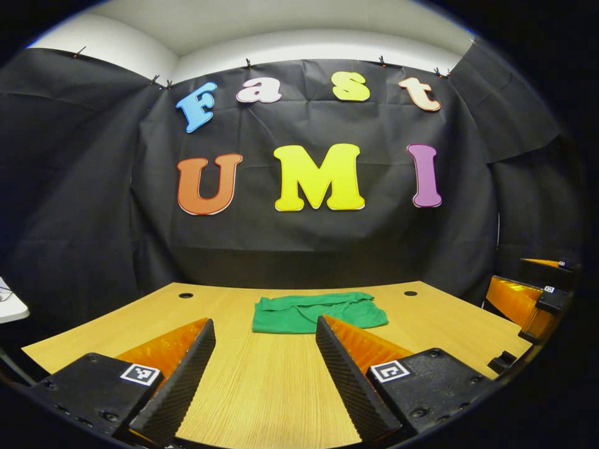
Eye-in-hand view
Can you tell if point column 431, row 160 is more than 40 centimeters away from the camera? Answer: yes
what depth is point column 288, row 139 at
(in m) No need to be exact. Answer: Around 0.67 meters.
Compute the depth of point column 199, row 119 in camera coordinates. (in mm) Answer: It's 699 millimeters away.
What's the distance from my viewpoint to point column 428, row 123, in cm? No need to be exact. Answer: It's 60 centimeters away.
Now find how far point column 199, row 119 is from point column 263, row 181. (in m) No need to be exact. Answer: approx 0.47 meters
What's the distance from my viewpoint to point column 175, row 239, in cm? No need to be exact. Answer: 70 centimeters.
